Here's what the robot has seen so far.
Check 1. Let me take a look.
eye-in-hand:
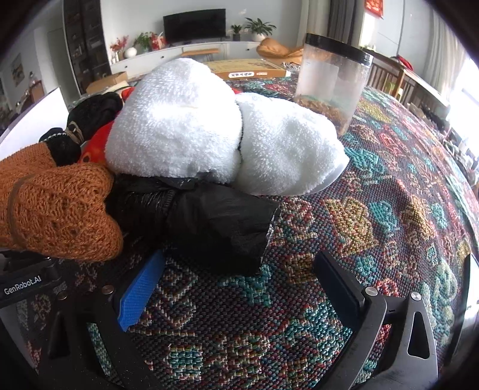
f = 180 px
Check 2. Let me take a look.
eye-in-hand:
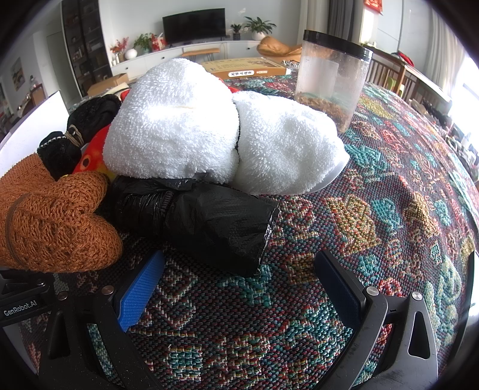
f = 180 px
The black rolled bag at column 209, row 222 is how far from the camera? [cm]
8.4
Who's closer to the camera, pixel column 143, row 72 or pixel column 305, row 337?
pixel column 305, row 337
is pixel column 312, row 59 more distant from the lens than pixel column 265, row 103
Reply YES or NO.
YES
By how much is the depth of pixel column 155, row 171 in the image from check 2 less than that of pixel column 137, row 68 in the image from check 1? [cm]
185.6
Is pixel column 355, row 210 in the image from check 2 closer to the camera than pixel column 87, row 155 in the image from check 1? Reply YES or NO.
NO
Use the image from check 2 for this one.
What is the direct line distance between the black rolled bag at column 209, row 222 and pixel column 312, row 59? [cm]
20.4
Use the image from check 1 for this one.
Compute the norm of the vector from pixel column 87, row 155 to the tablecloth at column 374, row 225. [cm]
24.1
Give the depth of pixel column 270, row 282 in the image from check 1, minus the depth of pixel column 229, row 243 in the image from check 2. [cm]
2.5
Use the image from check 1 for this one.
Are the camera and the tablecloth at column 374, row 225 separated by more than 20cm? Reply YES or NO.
NO
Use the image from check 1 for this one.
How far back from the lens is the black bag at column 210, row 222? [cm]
8.5
